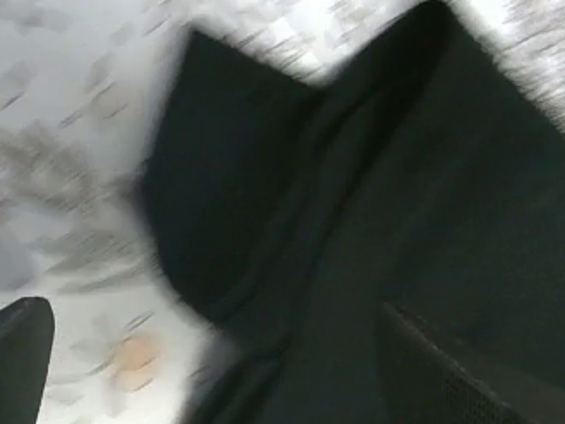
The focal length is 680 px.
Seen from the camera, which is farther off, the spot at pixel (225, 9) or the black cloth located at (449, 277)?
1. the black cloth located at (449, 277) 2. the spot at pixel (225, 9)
1
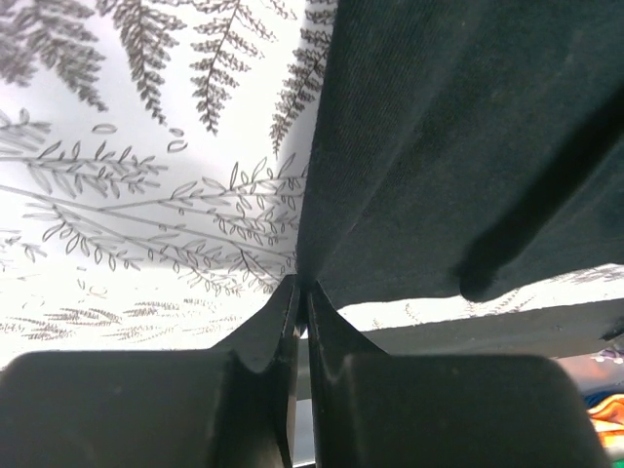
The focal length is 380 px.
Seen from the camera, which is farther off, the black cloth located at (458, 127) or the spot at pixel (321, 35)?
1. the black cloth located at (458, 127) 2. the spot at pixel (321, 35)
1
